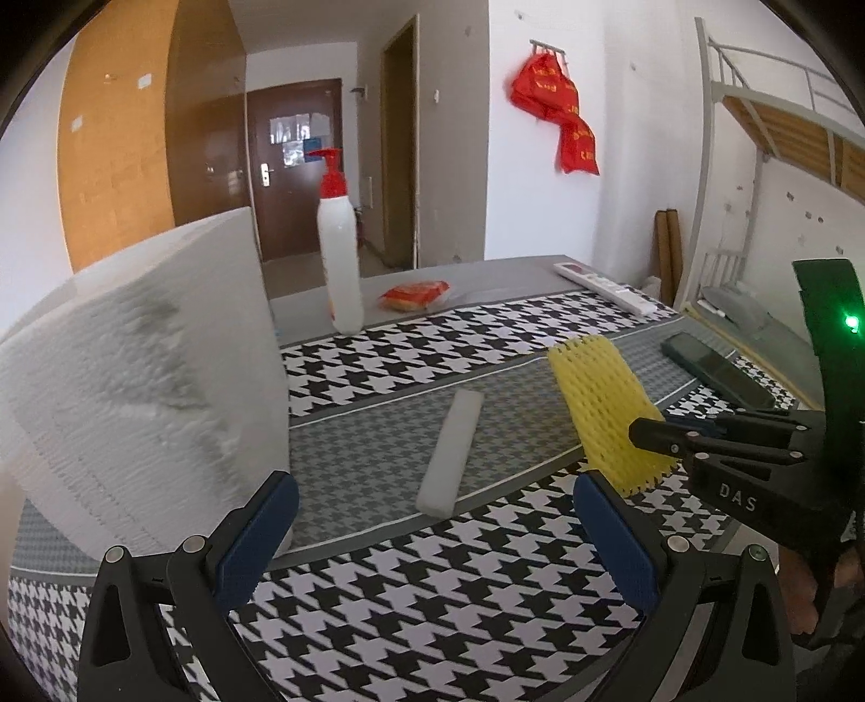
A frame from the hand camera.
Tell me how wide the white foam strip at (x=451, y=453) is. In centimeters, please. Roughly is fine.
The white foam strip at (x=451, y=453): about 2 cm.
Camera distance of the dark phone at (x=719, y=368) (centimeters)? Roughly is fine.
28 cm, roughly.
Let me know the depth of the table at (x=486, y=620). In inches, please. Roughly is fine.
Estimated at 5 in.
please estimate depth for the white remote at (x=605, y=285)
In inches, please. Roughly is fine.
It's 17 in away.
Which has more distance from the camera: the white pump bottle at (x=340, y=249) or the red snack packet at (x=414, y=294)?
It's the red snack packet.
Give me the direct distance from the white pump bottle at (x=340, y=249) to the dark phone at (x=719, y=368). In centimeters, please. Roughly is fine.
Roughly 44 cm in a straight line.
